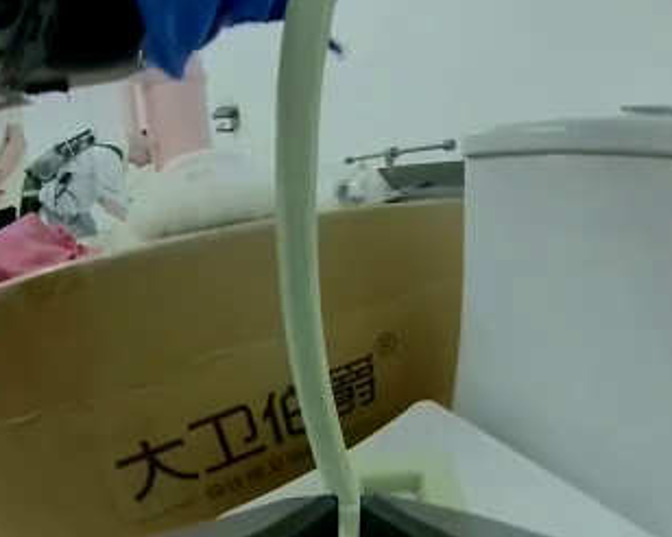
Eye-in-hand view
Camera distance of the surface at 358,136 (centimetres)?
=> 81.6 cm.
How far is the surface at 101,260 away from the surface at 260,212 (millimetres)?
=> 163 mm.
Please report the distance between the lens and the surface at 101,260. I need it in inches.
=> 10.3 in.
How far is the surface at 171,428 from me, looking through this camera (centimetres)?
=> 31.1 cm.
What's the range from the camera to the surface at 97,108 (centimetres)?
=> 262.4 cm.
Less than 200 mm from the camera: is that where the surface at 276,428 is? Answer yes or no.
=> No.
